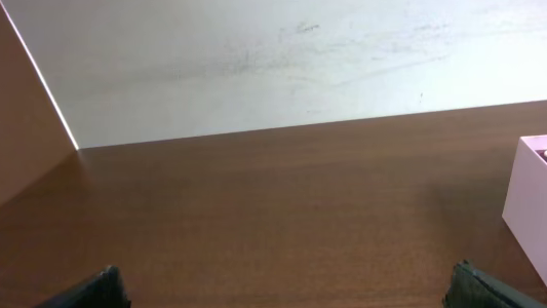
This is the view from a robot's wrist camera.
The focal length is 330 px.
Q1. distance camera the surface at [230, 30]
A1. 56.8 cm

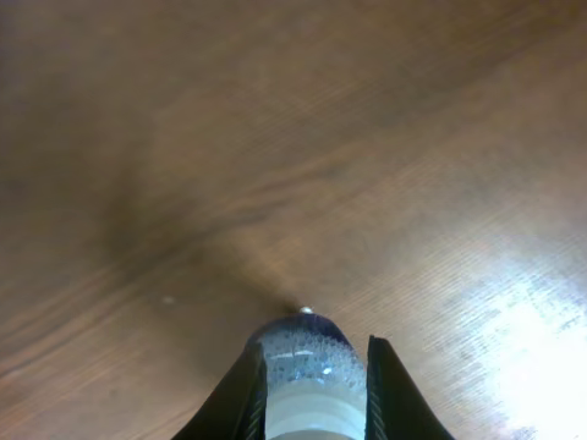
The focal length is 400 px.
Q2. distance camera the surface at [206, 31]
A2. 22.9 cm

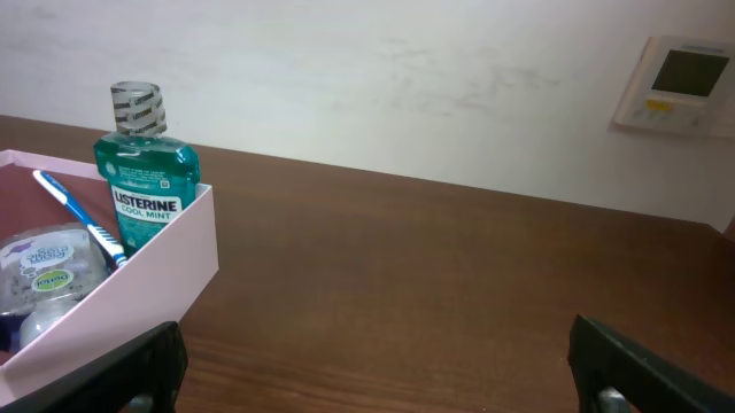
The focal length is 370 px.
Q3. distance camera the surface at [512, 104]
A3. 55.8 cm

